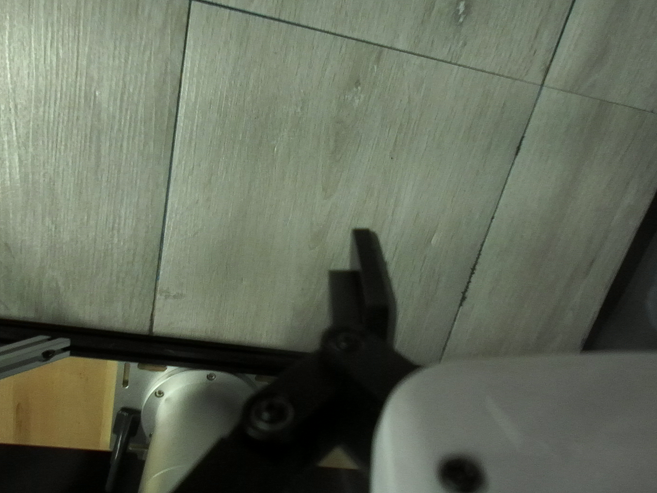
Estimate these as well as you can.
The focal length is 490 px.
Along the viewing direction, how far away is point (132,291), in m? 0.460m
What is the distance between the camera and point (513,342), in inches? 21.7in
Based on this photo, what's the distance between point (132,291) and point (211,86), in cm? 20.6cm
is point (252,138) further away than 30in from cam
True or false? false
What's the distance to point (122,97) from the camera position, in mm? 391mm
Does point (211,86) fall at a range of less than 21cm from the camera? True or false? false
